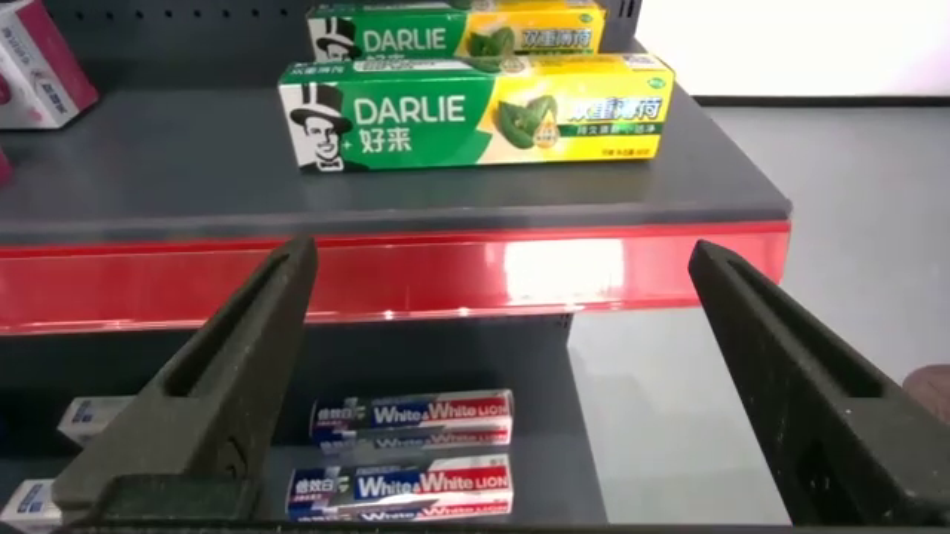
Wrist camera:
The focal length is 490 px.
Operator: Quick one: depth of the green box at pixel <475, 110>?
Robot: 237 millimetres
Operator: I need the length of the green box at pixel <475, 110>.
Robot: 189 millimetres
Operator: What's the grasp width for the green box at pixel <475, 110>?
Robot: 47 millimetres
